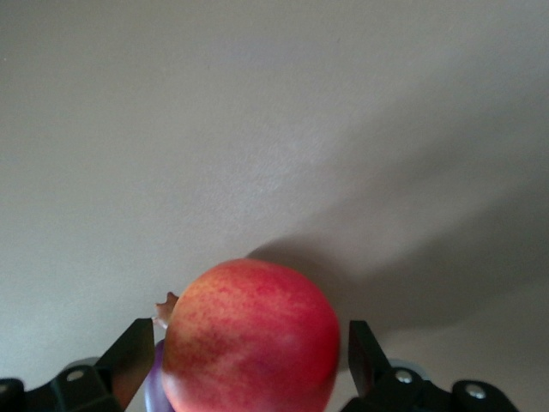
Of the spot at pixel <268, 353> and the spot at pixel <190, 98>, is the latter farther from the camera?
yes
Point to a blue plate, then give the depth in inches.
I can't spot any blue plate.
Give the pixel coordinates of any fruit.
<253, 335>
